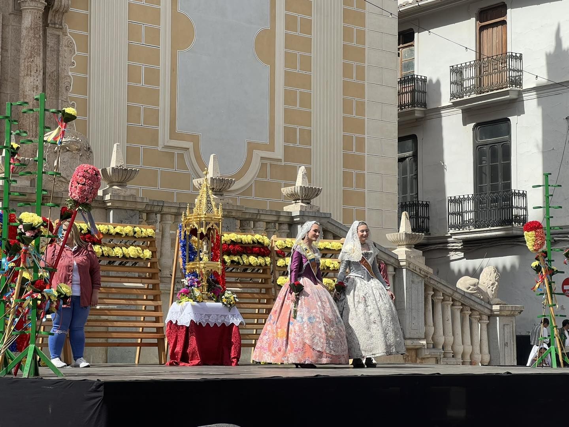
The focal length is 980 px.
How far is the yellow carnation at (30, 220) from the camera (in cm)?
735.9
